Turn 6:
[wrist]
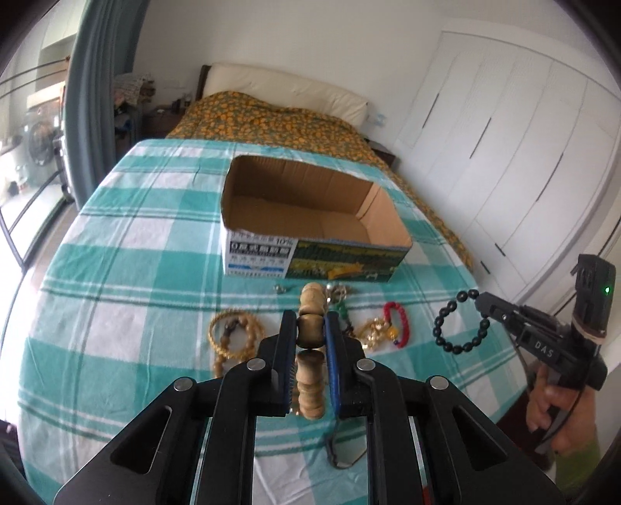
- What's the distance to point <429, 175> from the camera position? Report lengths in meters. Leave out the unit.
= 2.26
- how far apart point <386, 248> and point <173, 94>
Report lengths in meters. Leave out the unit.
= 2.58
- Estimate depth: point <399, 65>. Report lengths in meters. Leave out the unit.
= 1.95
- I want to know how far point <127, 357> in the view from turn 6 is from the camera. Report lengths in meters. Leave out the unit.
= 0.19
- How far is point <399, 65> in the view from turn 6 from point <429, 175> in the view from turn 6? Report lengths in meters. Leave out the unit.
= 1.38
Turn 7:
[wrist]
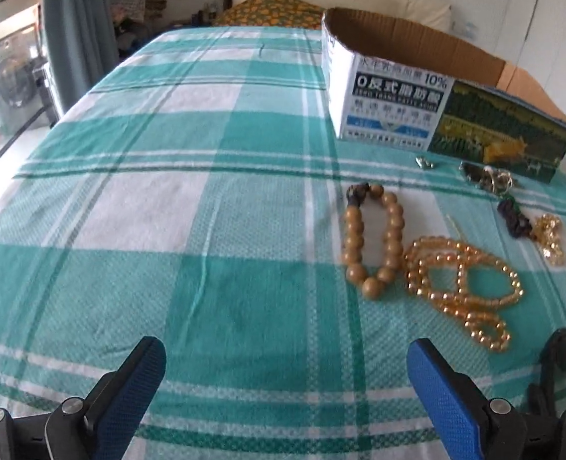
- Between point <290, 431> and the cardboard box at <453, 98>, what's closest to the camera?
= point <290, 431>
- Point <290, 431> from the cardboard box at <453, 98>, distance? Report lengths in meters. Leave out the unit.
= 0.27
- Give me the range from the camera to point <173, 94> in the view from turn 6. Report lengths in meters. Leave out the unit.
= 1.71
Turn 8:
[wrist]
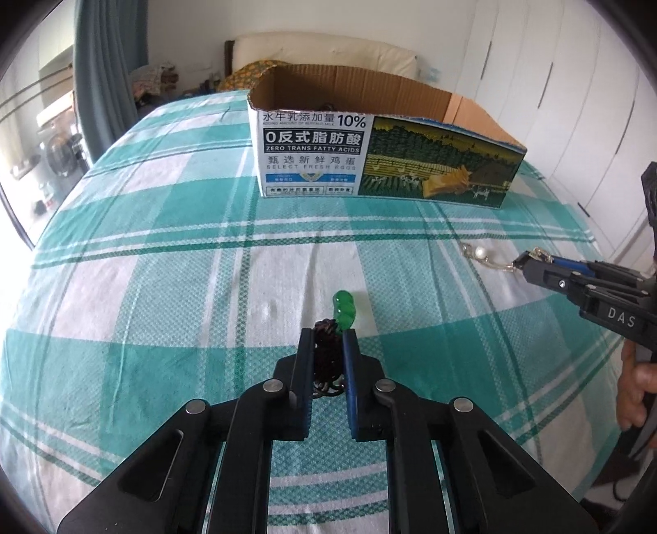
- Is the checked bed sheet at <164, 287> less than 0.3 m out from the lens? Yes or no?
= Yes.
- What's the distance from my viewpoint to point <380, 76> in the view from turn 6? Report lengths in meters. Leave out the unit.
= 2.05
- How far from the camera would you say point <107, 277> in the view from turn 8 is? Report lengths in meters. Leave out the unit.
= 0.14
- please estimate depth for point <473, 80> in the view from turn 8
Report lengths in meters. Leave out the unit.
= 1.73
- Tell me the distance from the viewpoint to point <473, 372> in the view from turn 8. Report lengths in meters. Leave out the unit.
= 0.13
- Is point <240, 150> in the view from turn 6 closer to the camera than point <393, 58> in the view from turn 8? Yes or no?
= Yes.
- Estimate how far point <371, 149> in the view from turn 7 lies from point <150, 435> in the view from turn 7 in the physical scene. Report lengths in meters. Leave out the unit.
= 0.26
